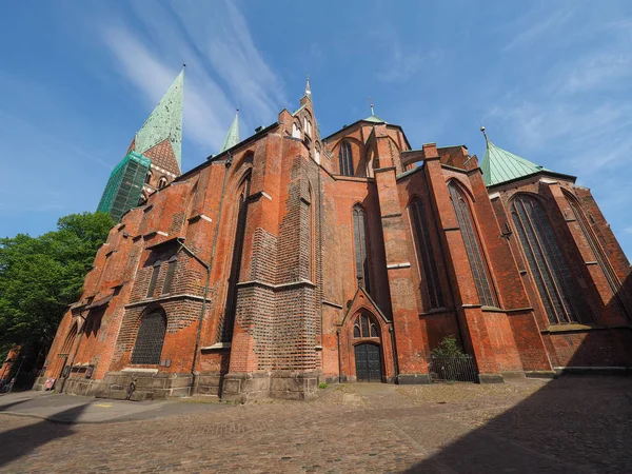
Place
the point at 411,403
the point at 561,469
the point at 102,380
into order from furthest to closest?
the point at 102,380
the point at 411,403
the point at 561,469

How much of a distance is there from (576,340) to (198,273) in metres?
20.0

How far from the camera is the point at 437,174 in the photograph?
15.7m

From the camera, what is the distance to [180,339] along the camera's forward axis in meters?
10.3

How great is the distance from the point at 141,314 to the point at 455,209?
58.7 feet

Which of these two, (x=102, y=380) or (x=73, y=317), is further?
(x=73, y=317)

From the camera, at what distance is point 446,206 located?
14.7 m

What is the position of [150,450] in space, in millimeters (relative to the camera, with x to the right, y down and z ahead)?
(-2533, 3256, 4004)

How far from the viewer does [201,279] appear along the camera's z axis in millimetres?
11578

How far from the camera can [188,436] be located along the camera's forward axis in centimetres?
467

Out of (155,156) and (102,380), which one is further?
(155,156)

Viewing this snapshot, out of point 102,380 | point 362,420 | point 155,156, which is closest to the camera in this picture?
point 362,420

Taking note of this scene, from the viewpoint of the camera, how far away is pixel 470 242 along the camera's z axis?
610 inches

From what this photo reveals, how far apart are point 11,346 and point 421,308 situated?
31.7 m

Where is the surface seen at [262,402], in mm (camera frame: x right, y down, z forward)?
(-1601, 4994, 7895)

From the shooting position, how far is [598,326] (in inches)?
564

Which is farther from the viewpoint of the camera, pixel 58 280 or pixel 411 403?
pixel 58 280

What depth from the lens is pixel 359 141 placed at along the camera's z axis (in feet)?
82.4

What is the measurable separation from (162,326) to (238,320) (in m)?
4.48

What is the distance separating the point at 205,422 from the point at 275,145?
11131 millimetres

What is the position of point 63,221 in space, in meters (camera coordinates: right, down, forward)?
(-22.50, -1.36, 23.39)

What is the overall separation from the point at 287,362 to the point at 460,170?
52.9 feet

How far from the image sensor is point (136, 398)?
31.6 ft
